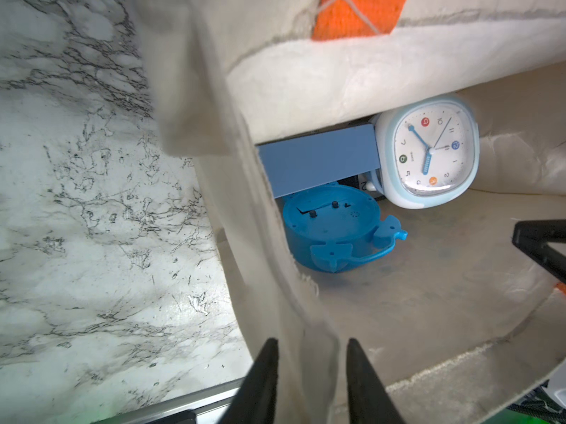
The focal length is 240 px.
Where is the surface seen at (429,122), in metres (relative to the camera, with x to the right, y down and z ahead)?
(0.133, -0.076, 0.202)

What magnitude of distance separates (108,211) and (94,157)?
4.9 centimetres

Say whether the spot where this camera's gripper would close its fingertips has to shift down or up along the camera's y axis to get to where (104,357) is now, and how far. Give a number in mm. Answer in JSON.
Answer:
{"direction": "down", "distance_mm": 88}

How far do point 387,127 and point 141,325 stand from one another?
12.25 inches

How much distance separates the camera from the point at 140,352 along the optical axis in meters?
0.272

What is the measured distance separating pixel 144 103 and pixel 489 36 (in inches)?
10.85

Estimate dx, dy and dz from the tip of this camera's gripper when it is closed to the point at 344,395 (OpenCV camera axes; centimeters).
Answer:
(1.6, 2.1, 0.4)

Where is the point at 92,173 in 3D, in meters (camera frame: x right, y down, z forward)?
(-0.177, -0.034, 0.245)

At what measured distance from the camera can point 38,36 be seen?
226mm

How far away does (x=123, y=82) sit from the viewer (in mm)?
245

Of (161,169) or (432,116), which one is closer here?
(432,116)

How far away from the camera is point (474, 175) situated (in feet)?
0.692

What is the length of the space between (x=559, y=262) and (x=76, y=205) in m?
0.356

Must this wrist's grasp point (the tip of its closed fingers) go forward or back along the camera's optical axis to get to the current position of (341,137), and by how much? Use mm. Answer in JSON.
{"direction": "forward", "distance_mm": 110}

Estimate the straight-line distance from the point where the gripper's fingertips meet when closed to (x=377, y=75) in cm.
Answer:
11.4

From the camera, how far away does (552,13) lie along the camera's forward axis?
0.098m

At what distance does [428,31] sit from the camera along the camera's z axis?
0.296 ft

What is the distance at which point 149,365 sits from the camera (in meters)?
0.276

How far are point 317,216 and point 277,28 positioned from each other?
0.171 m

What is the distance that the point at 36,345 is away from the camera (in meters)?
0.246

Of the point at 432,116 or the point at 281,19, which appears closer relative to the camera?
the point at 281,19

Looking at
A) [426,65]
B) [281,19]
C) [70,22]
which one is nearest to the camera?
[281,19]

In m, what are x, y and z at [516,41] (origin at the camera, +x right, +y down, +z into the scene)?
(0.118, -0.081, 0.109)

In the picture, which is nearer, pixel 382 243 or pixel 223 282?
pixel 382 243

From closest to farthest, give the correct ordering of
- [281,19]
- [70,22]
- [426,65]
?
[281,19] → [426,65] → [70,22]

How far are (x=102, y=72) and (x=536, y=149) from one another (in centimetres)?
40.9

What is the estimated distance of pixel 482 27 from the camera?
0.095 metres
